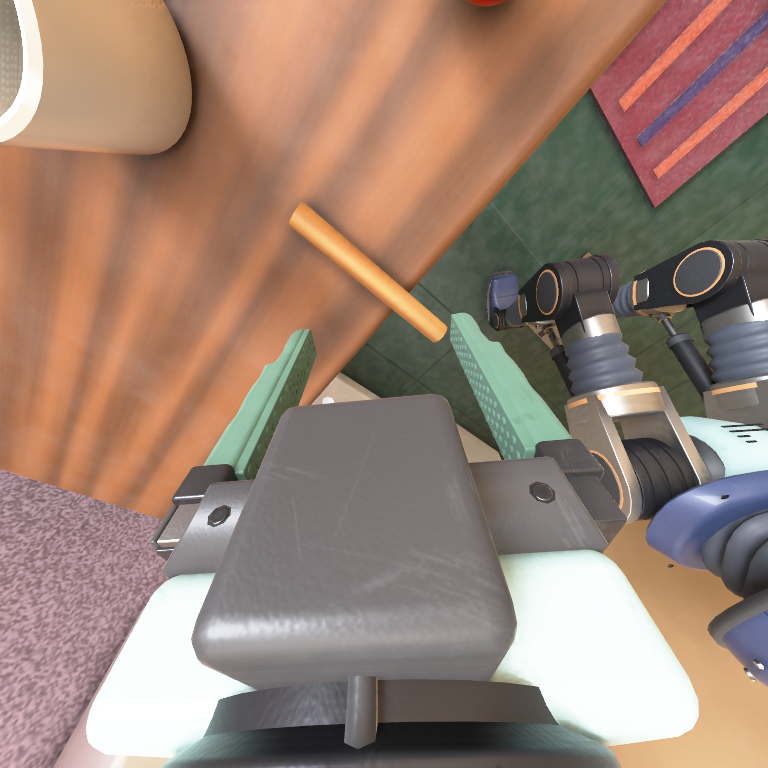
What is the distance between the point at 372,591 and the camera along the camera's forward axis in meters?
0.027

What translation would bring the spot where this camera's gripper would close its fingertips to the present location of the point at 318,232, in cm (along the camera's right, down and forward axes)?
(-3.3, -5.1, -1.8)

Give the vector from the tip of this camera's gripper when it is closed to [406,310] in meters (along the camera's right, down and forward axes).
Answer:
(0.015, -0.016, 0.007)

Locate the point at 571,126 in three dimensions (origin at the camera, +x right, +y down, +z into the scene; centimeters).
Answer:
(48.8, -67.0, 72.7)

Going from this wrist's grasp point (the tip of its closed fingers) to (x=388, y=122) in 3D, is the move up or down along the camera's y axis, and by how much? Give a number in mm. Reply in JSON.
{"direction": "up", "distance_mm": 95}

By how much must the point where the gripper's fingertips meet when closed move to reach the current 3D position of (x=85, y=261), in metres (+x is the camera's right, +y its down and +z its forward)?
(-0.179, -0.045, 0.003)

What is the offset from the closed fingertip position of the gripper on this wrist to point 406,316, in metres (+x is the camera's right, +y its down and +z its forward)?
(0.016, -0.013, 0.011)

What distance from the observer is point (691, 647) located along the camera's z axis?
3.404ft

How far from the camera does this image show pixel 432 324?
0.180m

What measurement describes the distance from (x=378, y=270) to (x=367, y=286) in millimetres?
11

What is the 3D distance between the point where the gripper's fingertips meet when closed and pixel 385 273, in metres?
0.037

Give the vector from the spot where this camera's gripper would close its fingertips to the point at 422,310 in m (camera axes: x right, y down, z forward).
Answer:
(0.026, -0.017, 0.010)

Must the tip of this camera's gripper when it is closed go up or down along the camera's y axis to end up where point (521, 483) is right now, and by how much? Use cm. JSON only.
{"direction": "down", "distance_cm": 5.0}

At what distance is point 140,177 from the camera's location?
145mm

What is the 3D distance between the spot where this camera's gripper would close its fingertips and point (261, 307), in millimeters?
85

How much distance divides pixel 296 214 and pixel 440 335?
0.107 m

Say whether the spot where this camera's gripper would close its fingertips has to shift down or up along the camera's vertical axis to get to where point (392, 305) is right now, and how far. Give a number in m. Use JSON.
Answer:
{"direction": "up", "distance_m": 0.019}

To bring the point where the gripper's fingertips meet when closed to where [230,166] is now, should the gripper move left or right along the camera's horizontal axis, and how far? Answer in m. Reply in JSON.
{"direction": "left", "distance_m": 0.077}

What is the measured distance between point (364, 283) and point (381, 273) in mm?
11

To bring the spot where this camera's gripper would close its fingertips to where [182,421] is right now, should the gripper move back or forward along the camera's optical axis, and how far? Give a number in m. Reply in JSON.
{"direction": "forward", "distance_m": 0.081}
